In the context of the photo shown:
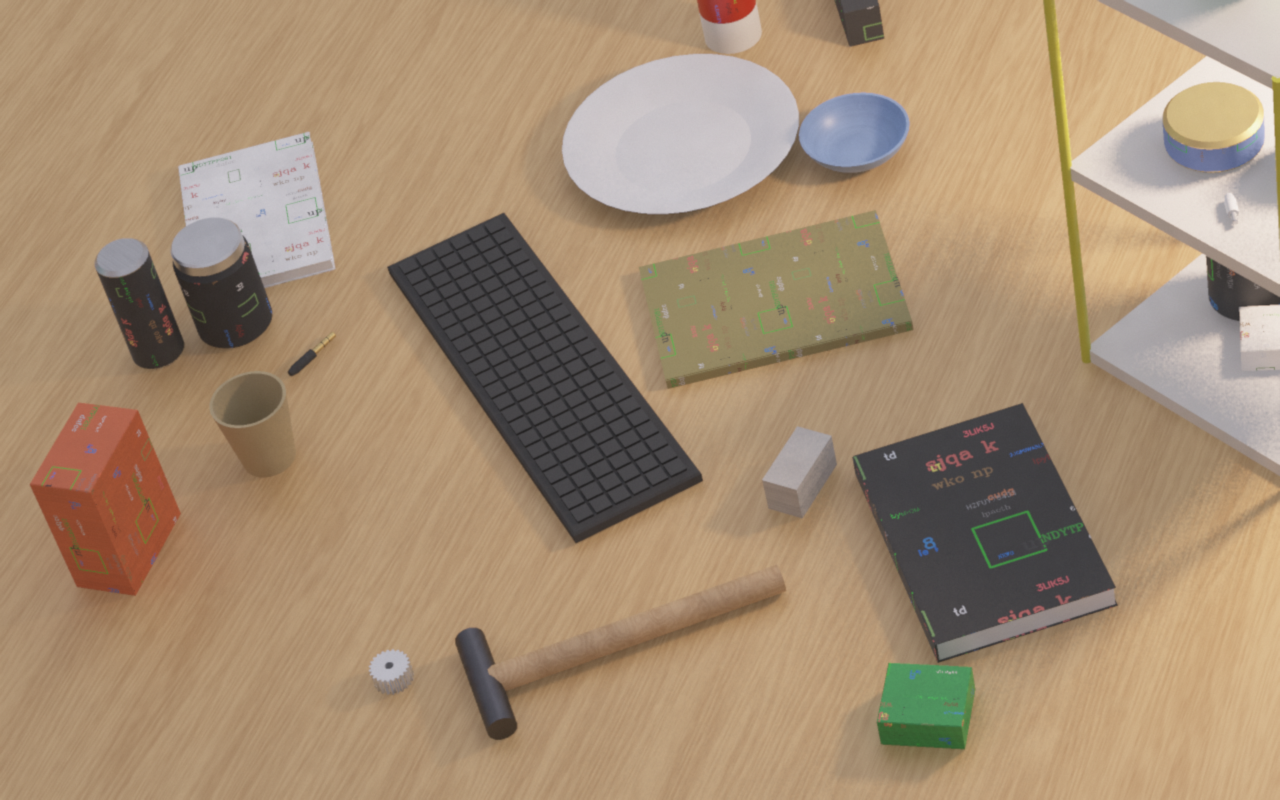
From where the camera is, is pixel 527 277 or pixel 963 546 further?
pixel 527 277

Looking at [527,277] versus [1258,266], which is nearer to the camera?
[1258,266]

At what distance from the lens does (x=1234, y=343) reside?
2828 mm

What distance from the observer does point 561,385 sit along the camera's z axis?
2939 millimetres

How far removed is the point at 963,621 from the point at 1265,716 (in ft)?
0.86

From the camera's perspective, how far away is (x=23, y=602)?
113.73 inches

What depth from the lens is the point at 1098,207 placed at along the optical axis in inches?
118.26

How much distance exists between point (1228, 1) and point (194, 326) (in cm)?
113.4

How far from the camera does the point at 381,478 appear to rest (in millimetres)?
2919

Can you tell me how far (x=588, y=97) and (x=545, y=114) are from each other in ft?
0.18

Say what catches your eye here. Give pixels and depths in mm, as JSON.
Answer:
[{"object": "book", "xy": [774, 299], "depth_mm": 2977}]

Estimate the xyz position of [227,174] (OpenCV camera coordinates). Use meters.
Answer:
(-0.425, -0.232, 3.245)

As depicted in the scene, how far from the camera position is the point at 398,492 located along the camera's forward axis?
2903 millimetres

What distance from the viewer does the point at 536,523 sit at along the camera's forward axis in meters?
2.85

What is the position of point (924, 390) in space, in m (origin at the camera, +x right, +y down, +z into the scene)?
(0.260, -0.009, 2.875)

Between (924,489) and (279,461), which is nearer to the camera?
(924,489)

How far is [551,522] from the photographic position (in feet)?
9.32

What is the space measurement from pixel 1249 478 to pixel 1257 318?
161 mm
